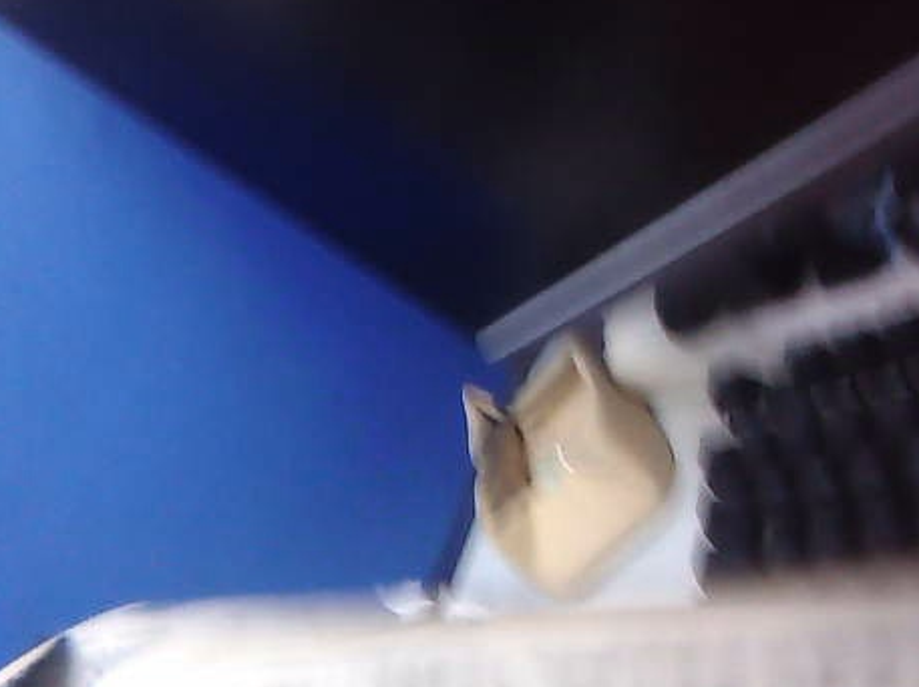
Is the black keyboard @ (855, 459) on the gripper's right or left side?
The black keyboard @ (855, 459) lies to the gripper's right.

How much more forward travel do the fingers need to be level with the black keyboard @ (855, 459)?
Looking down the gripper's axis, the fingertips are behind the black keyboard @ (855, 459) by 166mm.

